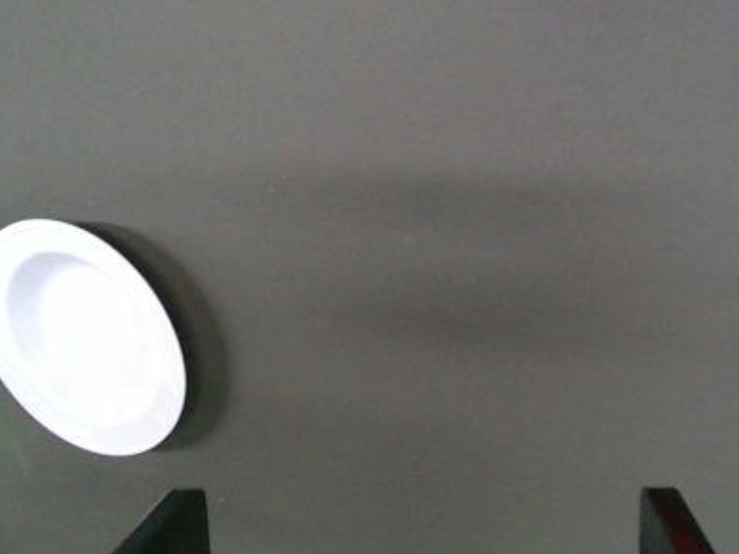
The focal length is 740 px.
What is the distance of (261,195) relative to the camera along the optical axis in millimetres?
562

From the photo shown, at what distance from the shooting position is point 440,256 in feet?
1.690

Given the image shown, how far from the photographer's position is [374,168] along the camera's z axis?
0.513m

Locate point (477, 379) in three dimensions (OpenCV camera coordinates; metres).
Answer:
(0.080, 0.075, 0.539)

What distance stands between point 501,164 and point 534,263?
0.231 feet

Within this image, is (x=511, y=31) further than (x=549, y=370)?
No

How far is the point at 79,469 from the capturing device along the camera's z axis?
2.556 ft

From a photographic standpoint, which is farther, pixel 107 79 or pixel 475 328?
pixel 107 79

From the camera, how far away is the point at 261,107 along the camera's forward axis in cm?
53.4

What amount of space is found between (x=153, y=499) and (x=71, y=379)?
14.2 centimetres

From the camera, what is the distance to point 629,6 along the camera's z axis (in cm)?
40.3

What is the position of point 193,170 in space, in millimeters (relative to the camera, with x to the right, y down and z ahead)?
(-133, -82, 581)

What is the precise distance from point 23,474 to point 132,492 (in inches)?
5.70

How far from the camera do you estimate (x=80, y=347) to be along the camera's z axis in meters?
0.695

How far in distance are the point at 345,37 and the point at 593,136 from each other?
0.175 metres

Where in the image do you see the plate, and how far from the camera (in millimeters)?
[79, 336], 691 millimeters

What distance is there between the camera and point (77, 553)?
32.80 inches

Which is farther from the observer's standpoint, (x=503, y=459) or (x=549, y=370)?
(x=503, y=459)
